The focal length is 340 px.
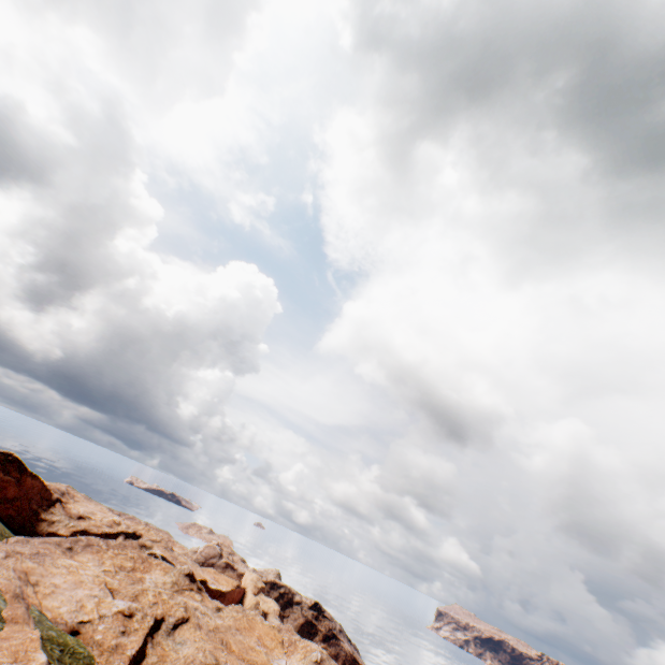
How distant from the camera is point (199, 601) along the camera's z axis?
53.9 m

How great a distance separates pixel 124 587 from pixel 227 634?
1501cm

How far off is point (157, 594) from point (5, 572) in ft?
54.4

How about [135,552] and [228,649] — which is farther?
[135,552]

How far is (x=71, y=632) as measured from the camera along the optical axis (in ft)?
105

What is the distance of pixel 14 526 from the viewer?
5284 cm

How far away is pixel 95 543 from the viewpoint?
53.1 m

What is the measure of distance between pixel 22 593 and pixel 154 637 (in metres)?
13.9

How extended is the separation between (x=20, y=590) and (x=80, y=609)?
6244mm

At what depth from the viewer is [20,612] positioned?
28.0 metres

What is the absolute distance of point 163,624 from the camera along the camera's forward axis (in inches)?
1547

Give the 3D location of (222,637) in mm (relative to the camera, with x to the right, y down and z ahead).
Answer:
(-14085, 38882, 43851)

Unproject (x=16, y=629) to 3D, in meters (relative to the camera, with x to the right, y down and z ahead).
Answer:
(-24.07, 22.53, 25.98)

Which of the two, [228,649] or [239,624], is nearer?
[228,649]

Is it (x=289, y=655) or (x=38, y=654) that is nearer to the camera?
(x=38, y=654)

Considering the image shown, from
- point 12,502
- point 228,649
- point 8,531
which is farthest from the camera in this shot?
point 12,502

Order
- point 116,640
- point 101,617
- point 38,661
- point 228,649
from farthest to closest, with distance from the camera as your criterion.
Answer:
point 228,649, point 101,617, point 116,640, point 38,661

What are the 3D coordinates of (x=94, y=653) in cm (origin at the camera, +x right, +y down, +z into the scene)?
(-2161, 2899, 3094)

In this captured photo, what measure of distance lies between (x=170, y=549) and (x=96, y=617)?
45934 millimetres

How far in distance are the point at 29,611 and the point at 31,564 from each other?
9.44m

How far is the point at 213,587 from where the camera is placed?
68680 millimetres

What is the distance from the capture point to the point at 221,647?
3779 cm

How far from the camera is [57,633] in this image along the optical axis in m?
30.1
